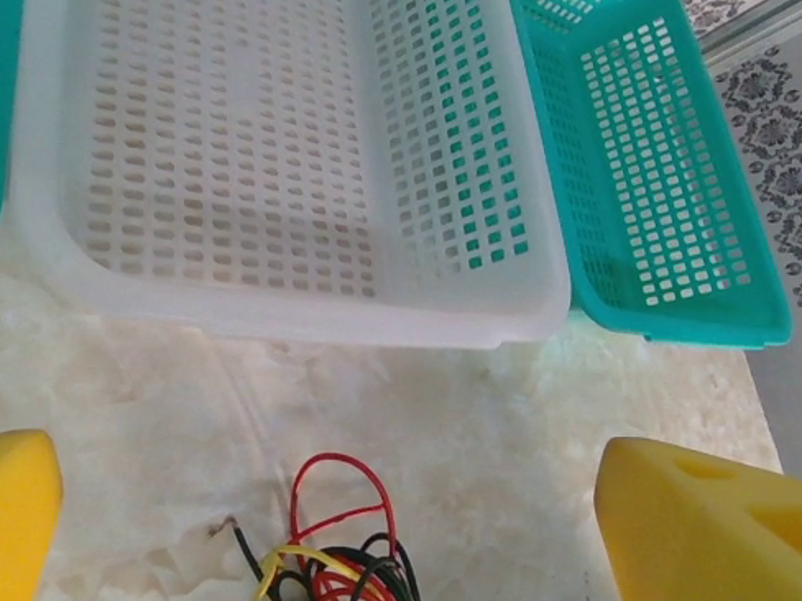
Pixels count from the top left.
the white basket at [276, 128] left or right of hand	left
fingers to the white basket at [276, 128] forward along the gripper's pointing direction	12 inches
